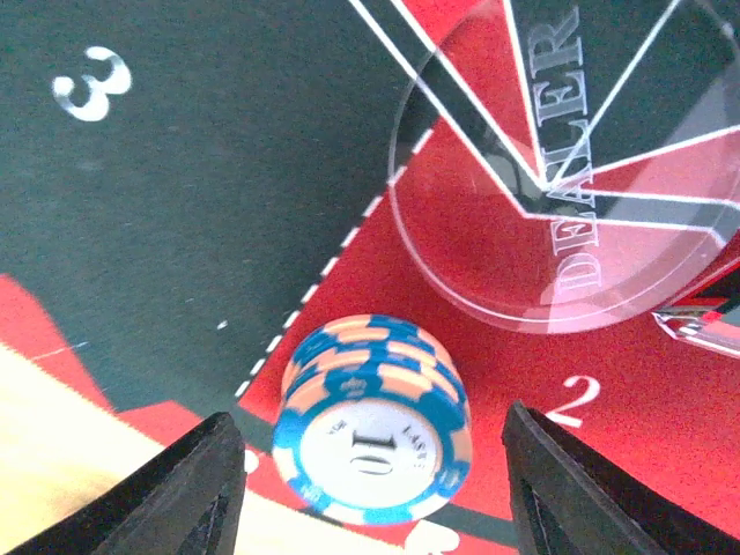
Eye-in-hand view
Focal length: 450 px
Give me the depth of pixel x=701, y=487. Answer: Roughly 4.3 inches
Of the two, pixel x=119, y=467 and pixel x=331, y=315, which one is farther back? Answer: Pixel x=119, y=467
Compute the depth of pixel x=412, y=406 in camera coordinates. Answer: Roughly 3.3 inches
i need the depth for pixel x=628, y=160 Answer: Roughly 3.0 inches
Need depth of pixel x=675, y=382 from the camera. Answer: Roughly 3.8 inches
